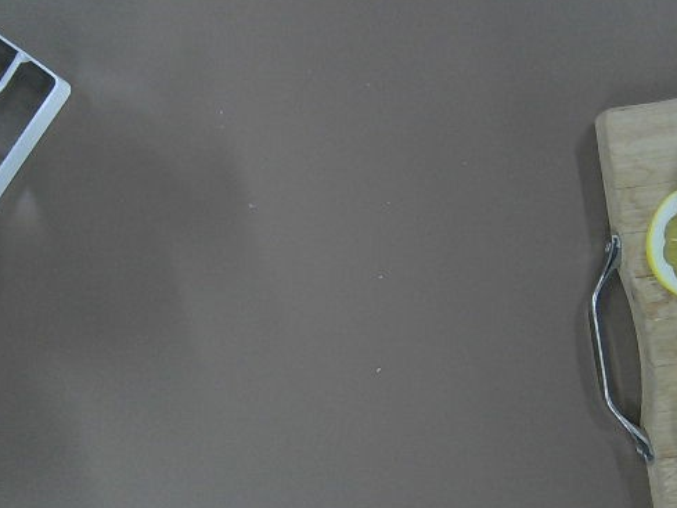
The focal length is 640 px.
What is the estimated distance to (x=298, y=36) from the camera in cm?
34.5

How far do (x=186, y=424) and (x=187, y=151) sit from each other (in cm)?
14.5

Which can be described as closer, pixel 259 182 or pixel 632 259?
pixel 632 259

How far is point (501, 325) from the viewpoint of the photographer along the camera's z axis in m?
0.33

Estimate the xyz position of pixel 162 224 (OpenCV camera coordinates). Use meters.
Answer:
(-0.094, -0.015, 0.345)

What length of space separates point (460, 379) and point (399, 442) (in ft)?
0.15

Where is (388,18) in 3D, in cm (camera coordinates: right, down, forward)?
(2.6, -12.4, 34.3)

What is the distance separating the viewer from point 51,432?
343 mm

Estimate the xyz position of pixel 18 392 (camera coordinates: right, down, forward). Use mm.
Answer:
(-171, 74, 346)

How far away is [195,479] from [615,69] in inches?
12.05

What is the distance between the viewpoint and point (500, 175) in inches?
13.18

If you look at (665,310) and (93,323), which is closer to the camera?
(665,310)

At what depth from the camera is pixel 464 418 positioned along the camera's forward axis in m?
0.33

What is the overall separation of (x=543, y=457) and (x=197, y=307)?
196 mm

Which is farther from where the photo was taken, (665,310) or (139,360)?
(139,360)

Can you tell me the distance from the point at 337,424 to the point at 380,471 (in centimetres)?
3.3

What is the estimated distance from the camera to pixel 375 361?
0.33 meters

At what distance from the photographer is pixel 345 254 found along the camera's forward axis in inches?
13.30

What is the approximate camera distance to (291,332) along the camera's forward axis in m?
0.34

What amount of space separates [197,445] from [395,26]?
24.4cm

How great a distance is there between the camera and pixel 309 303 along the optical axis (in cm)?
33.8
